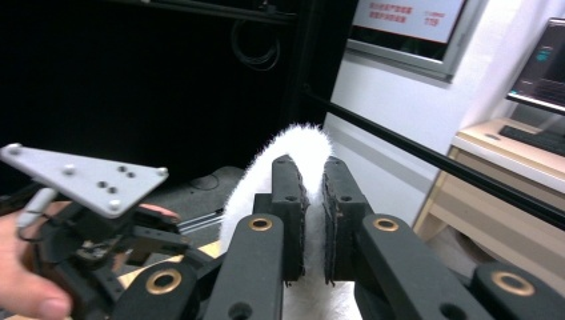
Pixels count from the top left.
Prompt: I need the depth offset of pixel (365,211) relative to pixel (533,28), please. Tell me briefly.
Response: Just about -105.8 centimetres.

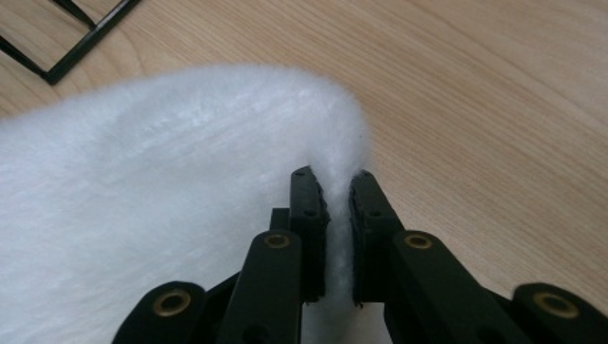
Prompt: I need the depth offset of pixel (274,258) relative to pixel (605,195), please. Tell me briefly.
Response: Just about -5.7 centimetres.

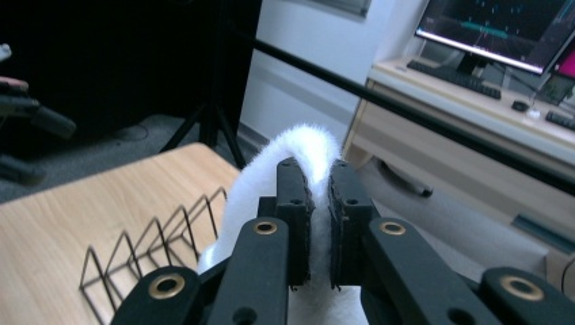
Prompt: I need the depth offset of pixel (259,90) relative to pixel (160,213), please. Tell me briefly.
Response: Just about 124.2 centimetres.

